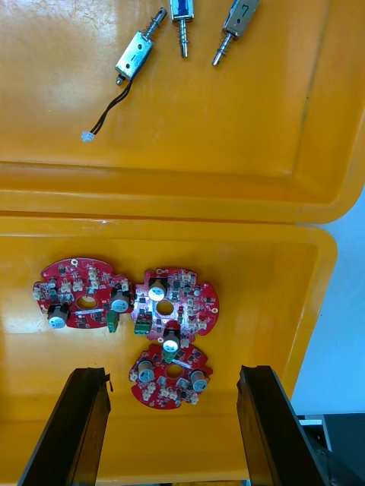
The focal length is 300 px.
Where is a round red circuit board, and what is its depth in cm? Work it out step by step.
Location: (193, 307)
Opposite edges: (135, 301), (218, 313)
Size in pixels = sqrt((218 - 135)^2 + (313 - 301)^2) = 84 px
Real size: about 8.4 cm
Distance = focal length * real size / size in pixels = 300 * 8.4 / 84 = 30.0 cm
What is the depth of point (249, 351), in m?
0.342
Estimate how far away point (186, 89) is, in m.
0.232
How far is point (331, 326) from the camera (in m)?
0.342
